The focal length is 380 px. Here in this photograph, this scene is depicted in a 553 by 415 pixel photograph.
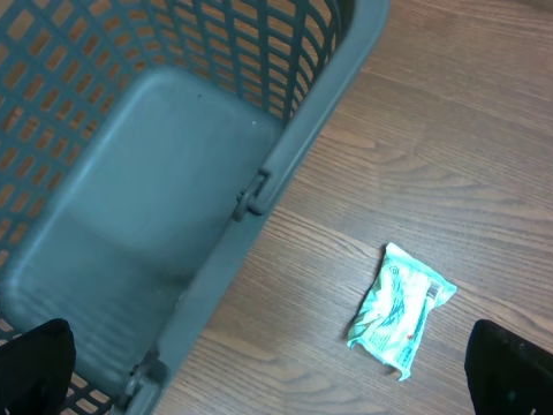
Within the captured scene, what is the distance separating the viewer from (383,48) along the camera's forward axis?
49.9cm

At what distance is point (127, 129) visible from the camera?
0.469 m

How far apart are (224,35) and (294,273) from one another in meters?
0.269

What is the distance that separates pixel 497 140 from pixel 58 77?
0.503 m

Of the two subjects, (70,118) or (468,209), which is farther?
(468,209)

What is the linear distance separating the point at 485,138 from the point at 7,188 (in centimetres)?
55.1

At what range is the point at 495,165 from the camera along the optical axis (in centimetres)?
46.1

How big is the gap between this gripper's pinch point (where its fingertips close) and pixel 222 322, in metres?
0.363

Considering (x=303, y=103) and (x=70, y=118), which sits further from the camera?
(x=70, y=118)

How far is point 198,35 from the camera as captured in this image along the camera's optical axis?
378mm

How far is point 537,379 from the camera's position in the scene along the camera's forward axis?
7.0 cm

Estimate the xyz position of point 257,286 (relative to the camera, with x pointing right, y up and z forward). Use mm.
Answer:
(-23, -94, 445)

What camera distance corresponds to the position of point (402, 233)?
0.450m

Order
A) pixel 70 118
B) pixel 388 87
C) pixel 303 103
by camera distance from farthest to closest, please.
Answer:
1. pixel 388 87
2. pixel 70 118
3. pixel 303 103

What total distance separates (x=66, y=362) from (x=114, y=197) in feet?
1.296

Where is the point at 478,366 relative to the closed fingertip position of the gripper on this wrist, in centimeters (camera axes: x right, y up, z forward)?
(5.1, -0.2, -0.8)

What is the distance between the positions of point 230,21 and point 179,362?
11.04 inches

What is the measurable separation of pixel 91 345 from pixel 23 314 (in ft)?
0.301

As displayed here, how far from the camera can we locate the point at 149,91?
0.476 metres

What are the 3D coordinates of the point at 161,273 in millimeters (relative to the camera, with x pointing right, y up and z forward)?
(-135, -78, 435)

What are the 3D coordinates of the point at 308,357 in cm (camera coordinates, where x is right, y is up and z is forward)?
(3.6, -17.2, 42.7)

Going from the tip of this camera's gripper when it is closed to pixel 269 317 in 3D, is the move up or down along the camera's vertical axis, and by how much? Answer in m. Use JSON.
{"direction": "down", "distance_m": 0.095}

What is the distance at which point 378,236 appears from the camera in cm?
45.0

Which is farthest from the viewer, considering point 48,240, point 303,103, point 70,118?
point 48,240

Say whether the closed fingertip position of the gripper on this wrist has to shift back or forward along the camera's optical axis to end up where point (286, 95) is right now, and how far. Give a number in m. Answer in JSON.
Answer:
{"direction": "forward", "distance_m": 0.278}

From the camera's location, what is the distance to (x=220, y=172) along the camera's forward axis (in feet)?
1.495

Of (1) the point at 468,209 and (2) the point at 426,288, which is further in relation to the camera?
(1) the point at 468,209
